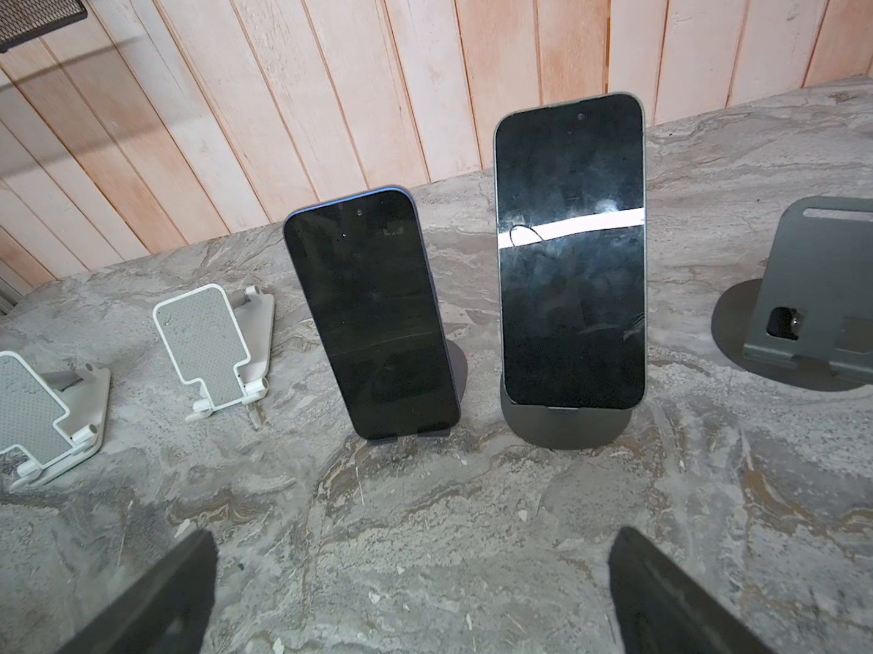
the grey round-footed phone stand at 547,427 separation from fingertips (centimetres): 19
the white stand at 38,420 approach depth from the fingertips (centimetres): 22
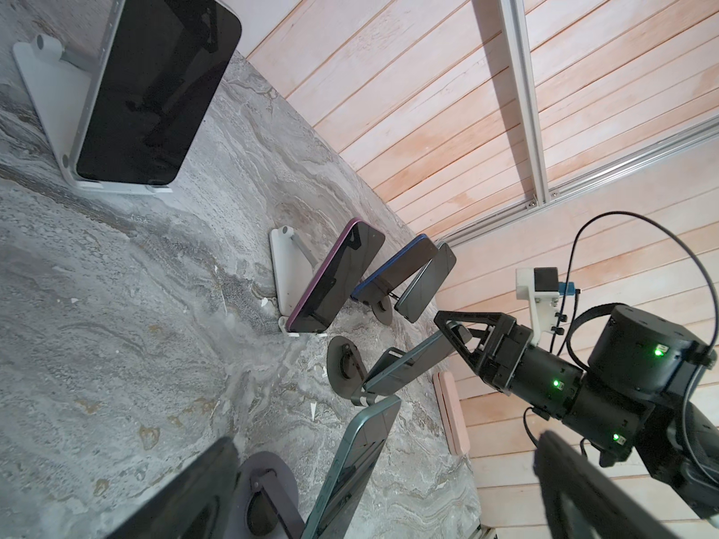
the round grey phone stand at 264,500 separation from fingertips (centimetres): 24
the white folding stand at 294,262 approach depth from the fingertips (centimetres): 31
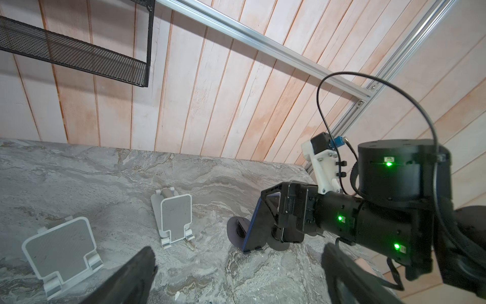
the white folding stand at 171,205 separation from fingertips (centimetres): 30
